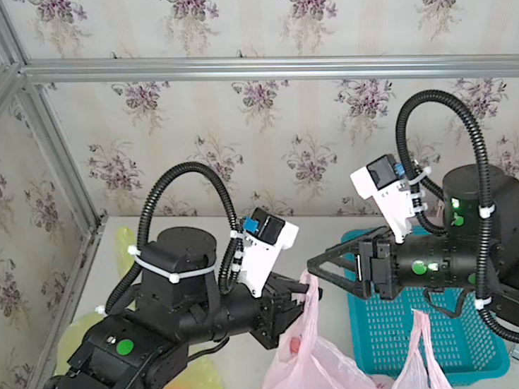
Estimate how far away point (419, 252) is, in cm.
53.2
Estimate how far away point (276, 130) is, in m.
1.088
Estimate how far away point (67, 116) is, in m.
1.056
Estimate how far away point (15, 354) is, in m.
0.962
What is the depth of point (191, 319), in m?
0.525
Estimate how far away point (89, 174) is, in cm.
114.9
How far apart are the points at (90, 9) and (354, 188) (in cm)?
66.6
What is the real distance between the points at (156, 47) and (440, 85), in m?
0.549
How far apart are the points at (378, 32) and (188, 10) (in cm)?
34.2
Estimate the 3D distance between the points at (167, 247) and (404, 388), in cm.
36.3
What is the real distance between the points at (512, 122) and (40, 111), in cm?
95.1
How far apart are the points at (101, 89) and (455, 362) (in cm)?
86.7
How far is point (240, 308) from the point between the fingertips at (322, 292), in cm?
12.7
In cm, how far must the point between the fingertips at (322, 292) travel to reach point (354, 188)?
15.5
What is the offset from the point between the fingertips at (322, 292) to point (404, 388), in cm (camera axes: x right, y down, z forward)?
10.8, 12.7, 2.9
